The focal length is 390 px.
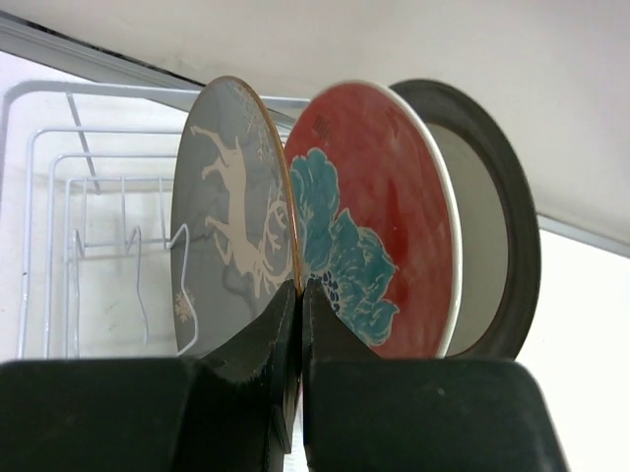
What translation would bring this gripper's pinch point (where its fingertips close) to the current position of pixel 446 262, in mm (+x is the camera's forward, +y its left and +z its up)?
(36, -67, 8)

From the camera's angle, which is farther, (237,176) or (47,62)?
(47,62)

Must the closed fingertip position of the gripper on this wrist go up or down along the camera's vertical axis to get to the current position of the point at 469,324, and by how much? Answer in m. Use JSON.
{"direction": "down", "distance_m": 0.030}

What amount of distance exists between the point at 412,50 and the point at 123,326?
36.6 centimetres

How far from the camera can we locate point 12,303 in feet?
0.962

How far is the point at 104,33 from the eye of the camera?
40.2 cm

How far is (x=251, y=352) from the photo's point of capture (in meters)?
0.081

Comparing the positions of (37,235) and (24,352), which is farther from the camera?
(37,235)

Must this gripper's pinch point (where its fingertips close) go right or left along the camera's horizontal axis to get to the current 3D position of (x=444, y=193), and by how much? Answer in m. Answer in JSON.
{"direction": "right", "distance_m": 0.066}

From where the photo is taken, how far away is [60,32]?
0.407 meters

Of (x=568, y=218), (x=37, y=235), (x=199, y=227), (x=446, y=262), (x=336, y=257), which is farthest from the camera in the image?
(x=568, y=218)

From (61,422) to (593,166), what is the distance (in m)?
0.598

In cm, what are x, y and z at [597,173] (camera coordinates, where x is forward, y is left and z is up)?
(49.7, -36.2, 8.4)

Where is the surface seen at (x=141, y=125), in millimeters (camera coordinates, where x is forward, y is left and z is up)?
(397, 180, 117)

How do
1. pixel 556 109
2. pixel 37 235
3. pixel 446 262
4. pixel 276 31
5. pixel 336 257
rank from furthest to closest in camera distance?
pixel 556 109
pixel 276 31
pixel 37 235
pixel 336 257
pixel 446 262

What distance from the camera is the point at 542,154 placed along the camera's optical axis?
480 millimetres

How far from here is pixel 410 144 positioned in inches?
7.94

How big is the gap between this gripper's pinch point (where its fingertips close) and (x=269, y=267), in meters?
0.031

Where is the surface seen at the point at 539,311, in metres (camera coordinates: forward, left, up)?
(0.473, -0.273, -0.089)

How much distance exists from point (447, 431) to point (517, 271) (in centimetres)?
20.2

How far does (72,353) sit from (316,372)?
0.329 m

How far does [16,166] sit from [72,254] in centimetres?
9.8

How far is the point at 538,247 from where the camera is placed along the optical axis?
20.3 centimetres

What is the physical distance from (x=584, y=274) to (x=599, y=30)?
32.2cm

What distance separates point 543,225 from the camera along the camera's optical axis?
0.554 metres

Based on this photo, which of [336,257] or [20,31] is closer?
[336,257]

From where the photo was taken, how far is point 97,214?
1.127ft
